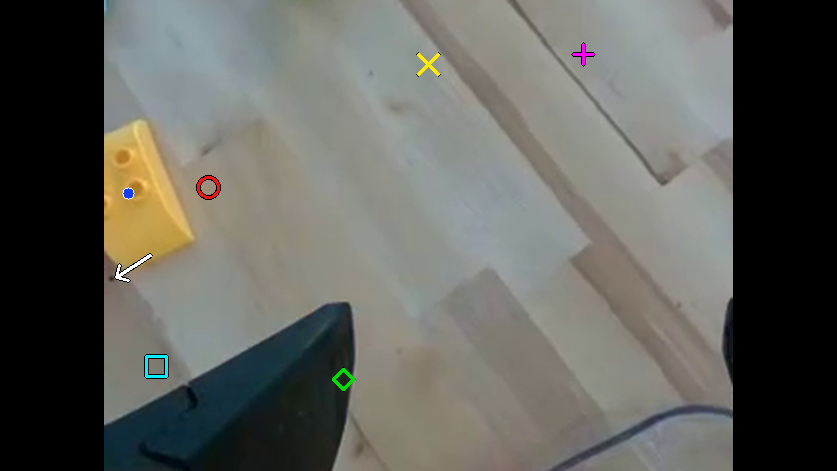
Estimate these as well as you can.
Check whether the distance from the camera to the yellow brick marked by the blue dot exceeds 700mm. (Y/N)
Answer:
N.
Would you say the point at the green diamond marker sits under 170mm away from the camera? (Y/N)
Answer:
Y.
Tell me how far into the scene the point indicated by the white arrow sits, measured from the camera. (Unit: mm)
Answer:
301
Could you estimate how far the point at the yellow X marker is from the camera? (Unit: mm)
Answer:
309
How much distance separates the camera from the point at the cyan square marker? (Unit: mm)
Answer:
291
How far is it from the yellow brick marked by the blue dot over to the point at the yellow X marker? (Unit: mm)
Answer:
145
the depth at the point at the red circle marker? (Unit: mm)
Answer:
306
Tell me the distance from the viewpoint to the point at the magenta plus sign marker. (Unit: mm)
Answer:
303
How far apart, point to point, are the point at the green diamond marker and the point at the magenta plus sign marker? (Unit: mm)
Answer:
249
